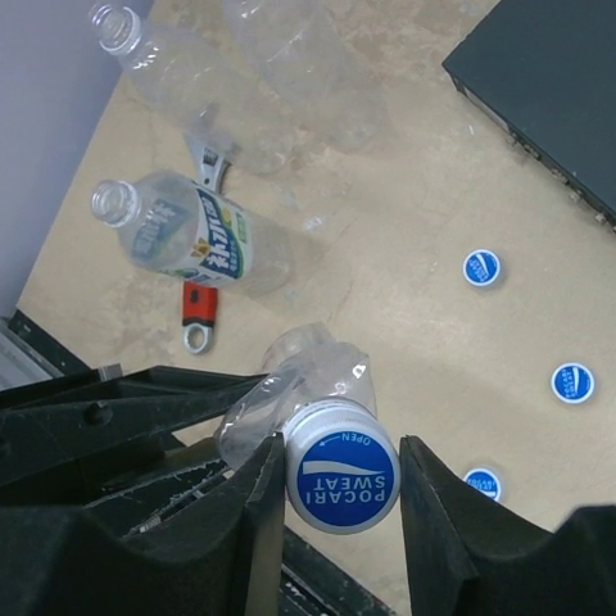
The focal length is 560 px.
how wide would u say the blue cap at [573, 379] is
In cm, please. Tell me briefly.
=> To fit around the blue cap at [573, 379], the fingers should spread 2.9 cm.
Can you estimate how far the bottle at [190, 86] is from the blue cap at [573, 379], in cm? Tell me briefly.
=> The estimated distance from the bottle at [190, 86] to the blue cap at [573, 379] is 35.3 cm.
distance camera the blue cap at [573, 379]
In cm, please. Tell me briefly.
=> Relative to the camera, the blue cap at [573, 379] sits at a depth of 39.9 cm.
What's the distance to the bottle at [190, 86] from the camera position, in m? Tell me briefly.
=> The range from the camera to the bottle at [190, 86] is 0.412 m.
